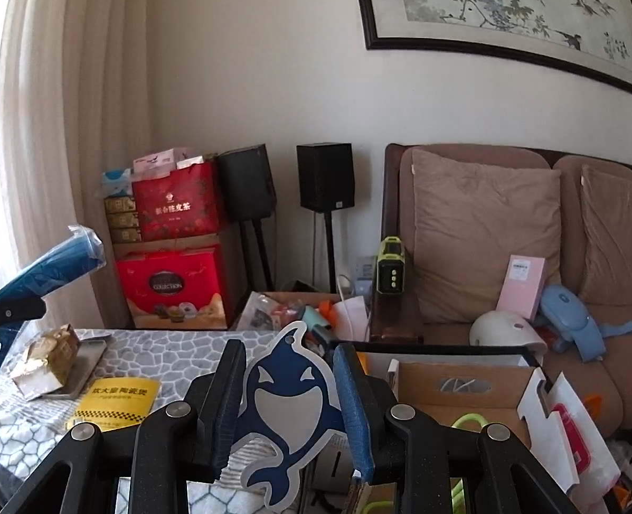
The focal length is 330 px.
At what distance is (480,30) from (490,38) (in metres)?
0.05

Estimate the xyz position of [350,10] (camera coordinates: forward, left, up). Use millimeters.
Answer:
(995, -157, 956)

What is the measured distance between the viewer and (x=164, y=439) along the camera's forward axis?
6.1 centimetres

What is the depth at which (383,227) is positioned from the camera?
119.1 centimetres

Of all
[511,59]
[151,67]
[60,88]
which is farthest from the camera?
[151,67]

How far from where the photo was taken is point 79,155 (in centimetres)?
76.7

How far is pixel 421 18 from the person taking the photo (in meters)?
0.97

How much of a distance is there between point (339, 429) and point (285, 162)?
119.3 cm

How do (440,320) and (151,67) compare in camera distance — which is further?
(151,67)

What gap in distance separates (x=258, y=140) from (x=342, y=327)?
0.77m

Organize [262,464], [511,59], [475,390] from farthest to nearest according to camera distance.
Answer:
1. [511,59]
2. [475,390]
3. [262,464]

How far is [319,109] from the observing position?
1139mm

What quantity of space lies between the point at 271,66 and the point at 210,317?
945 mm

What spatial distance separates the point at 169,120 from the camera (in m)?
1.18

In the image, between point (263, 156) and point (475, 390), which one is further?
point (263, 156)

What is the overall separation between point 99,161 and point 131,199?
18.2 cm

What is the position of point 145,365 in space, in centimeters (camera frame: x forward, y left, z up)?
(44.9, 27.1, -17.5)

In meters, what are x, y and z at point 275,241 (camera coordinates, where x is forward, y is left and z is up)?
(1.211, 0.152, 0.059)

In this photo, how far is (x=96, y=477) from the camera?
48 mm

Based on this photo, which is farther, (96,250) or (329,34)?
(329,34)

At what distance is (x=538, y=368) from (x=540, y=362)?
1.459ft

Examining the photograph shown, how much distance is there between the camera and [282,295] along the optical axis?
98.3 cm

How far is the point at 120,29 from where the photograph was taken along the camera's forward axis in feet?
2.72
